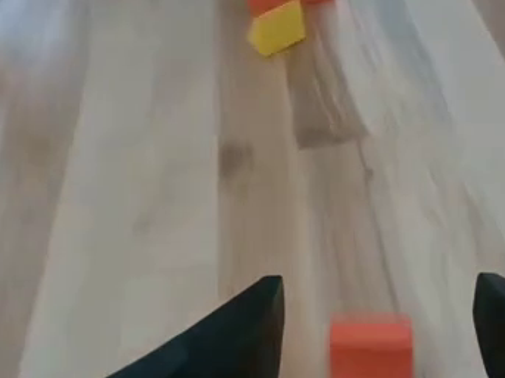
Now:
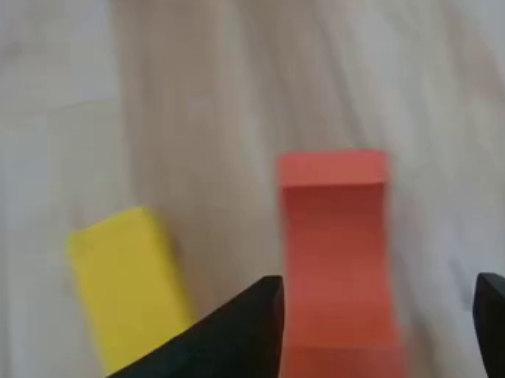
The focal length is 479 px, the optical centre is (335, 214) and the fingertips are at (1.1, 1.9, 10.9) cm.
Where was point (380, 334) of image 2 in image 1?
out of view
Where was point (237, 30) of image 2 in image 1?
[309, 217]
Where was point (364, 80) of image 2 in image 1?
[402, 259]
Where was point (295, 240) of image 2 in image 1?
out of view
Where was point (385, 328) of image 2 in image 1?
out of view
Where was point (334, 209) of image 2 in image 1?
[369, 364]
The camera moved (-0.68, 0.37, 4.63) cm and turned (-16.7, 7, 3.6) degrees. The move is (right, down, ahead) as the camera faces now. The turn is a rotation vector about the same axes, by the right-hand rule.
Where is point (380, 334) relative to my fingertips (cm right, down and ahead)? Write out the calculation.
Same point in image 1: out of view, so can't triangulate
Depth ≈ 13.1 cm
Right of the camera = (x − centre x) × depth ÷ focal length = (380 − 335) × 13.1 ÷ 479 = 1.2 cm
Down from the camera = (y − centre y) × depth ÷ focal length = (334 − 214) × 13.1 ÷ 479 = 3.3 cm
Offset = (right, down, depth) − fingertips = (1.2, 3.3, 13.1) − (1.1, 1.9, 10.9) = (0.1, 1.4, 2.2) cm
Is that point where the fingertips would close? no
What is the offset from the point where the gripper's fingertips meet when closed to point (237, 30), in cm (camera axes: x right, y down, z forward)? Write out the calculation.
Same point in image 1: (309, 217)
Lens distortion: small
Without the rotation = (309, 217) rotated by (16.7, -7, -3.6) degrees = (243, 76)
Disparity in y = 76 − 30 = 46 px
Pixels from centre = 76 − 214 = -138 px
Depth = (focal length × move down − pixels from centre × move ahead) ÷ disparity = (479 × 0.37 − (-138) × 4.63) ÷ 46 = (177.23 − (-638.94)) ÷ 46 = 816.17 ÷ 46 = 17.7 cm
Right of the camera = (x − centre x) × depth ÷ focal length = (237 − 335) × 17.7 ÷ 479 = -3.6 cm
Down from the camera = (y − centre y) × depth ÷ focal length = (30 − 214) × 17.7 ÷ 479 = -6.8 cm
Offset = (right, down, depth) − fingertips = (-3.6, -6.8, 17.7) − (1.1, 1.9, 10.9) = (-4.7, -8.7, 6.8) cm
Is that point where the fingertips would close? no
